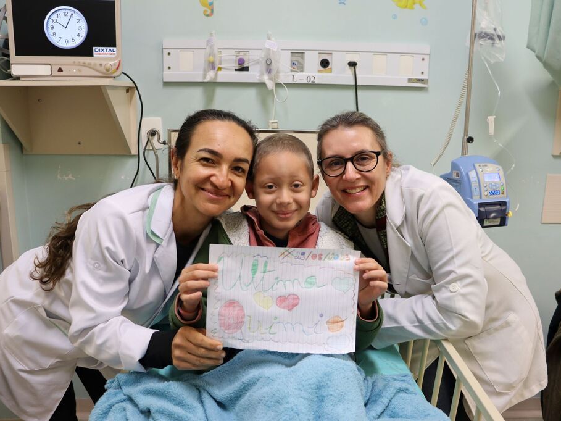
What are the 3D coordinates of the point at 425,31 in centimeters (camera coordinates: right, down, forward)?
(63, -78, 190)

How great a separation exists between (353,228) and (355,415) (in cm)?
61

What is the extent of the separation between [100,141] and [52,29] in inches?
19.0

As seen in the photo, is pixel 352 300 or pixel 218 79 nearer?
pixel 352 300

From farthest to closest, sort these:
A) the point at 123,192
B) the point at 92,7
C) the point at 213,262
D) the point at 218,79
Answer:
1. the point at 218,79
2. the point at 92,7
3. the point at 123,192
4. the point at 213,262

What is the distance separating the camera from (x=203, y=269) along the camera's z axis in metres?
0.97

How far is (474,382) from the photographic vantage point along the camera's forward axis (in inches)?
39.8

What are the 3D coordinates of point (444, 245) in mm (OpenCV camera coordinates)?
(447, 97, 1194)

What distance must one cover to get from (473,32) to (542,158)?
70 cm

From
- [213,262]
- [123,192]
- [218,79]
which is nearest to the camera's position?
[213,262]

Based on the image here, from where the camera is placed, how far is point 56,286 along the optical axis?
1.29 meters

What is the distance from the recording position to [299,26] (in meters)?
1.88

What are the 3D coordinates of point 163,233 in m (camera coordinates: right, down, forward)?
(-0.31, 0.06, 1.15)

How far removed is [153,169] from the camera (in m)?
1.95

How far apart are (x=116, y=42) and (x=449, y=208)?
1.27 meters

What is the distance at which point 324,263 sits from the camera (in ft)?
3.28

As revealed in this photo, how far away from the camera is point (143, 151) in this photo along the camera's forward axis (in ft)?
6.32

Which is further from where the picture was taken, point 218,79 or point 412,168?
point 218,79

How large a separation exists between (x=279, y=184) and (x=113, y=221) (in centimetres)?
43

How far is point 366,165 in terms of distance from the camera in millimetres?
1191

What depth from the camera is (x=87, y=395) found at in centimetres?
210

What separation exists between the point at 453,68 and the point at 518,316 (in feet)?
3.70

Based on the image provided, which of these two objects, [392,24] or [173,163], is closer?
[173,163]
